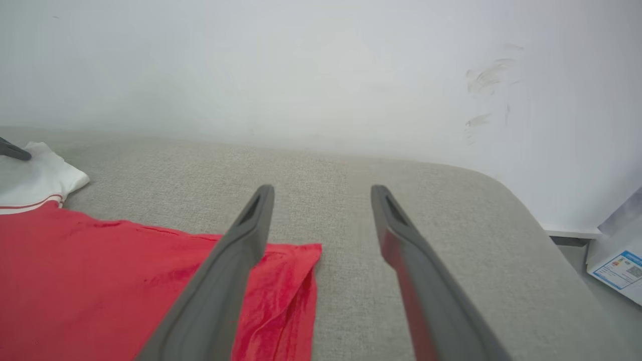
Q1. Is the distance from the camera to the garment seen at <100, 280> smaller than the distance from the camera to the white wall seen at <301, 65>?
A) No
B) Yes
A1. B) Yes

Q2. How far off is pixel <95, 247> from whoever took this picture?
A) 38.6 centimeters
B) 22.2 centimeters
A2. B) 22.2 centimeters

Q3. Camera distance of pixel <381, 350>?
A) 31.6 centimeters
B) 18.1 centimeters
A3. B) 18.1 centimeters

